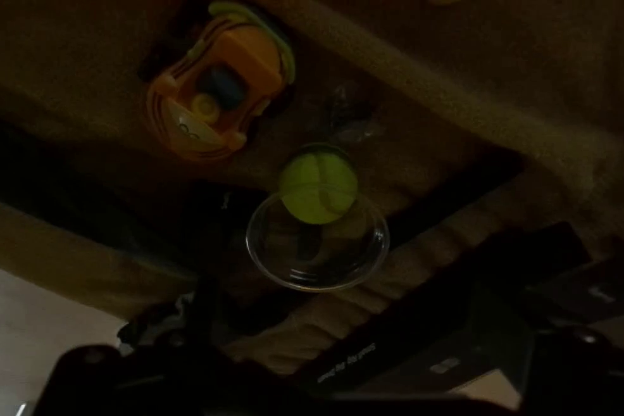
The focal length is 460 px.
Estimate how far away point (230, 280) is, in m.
0.491
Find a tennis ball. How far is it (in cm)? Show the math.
Location: (318, 184)
Opposite edges: (290, 213), (346, 160)
Size in the image = √((346 − 290)² + (213 − 160)²) = 77 px
True size ≈ 6.0 cm
Distance = focal length × true size / size in the image = 460 × 6.0 / 77 = 35.8 cm
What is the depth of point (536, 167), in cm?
36.6
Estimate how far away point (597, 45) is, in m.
0.306
